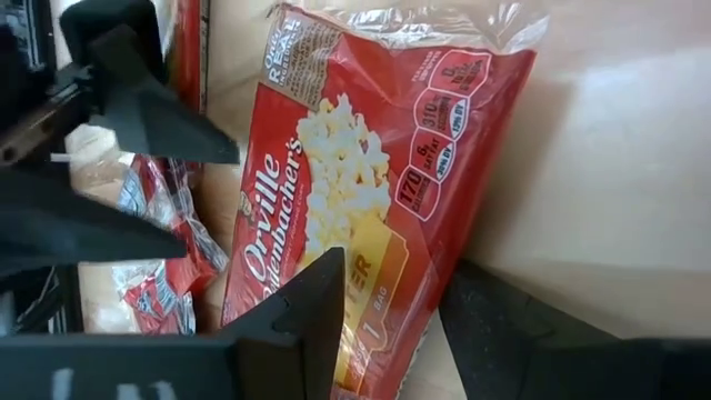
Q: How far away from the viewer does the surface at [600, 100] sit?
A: 7.8 centimetres
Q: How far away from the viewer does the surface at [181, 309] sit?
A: 19.1 centimetres
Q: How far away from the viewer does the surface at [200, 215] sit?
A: 19.7 centimetres
